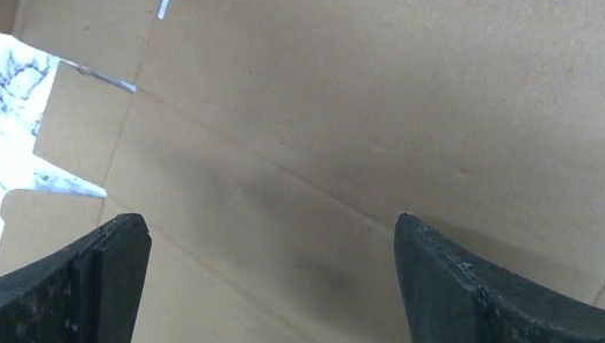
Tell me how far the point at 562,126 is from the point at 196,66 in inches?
5.03

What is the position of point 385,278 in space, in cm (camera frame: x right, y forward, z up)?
(2.7, 16.6, -3.5)

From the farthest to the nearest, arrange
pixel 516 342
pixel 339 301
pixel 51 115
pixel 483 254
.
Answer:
pixel 51 115 → pixel 339 301 → pixel 483 254 → pixel 516 342

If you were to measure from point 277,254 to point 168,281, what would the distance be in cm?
5.4

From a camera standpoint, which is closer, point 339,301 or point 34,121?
point 339,301

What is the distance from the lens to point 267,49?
17.9 cm

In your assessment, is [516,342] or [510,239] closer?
[516,342]

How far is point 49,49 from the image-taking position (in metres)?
0.23

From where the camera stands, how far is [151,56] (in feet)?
0.67

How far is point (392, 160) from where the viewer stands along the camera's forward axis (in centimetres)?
16.2

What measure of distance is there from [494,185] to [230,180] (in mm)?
93

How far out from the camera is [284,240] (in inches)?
7.15

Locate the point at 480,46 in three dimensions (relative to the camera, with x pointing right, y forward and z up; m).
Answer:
(0.052, 0.148, 0.037)

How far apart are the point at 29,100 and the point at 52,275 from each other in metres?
0.18

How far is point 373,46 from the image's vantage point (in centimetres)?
16.2

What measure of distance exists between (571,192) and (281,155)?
3.61 inches

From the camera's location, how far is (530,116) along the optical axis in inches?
5.65

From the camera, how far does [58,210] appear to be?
235 mm

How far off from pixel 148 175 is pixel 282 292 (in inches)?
2.94

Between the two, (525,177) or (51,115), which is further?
(51,115)

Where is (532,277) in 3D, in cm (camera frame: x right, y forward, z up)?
(6.6, 14.7, -3.0)

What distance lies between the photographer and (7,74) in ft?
0.80

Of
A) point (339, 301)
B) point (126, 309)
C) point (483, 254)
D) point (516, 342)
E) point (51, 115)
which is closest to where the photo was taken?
point (516, 342)
